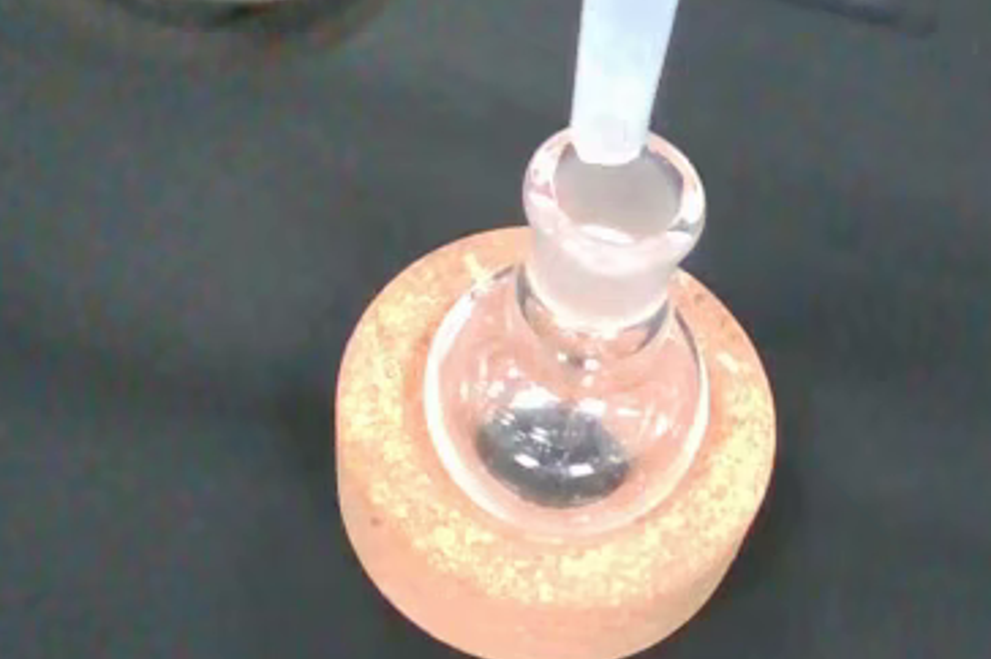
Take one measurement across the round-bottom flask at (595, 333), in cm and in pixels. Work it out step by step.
True size: about 4.4 cm
Edges: (436, 333), (690, 333)
Size in pixels = 690 - 436 = 254 px
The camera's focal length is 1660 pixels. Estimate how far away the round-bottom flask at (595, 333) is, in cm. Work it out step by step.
Distance from the camera = focal length * true size / size in pixels = 1660 * 4.4 / 254 = 28.8 cm
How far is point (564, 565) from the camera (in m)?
0.28
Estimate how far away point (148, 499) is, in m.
0.30
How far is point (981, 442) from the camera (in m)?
0.35
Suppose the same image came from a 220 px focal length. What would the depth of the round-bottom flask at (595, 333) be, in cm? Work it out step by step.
Distance from the camera = focal length * true size / size in pixels = 220 * 4.4 / 254 = 3.8 cm
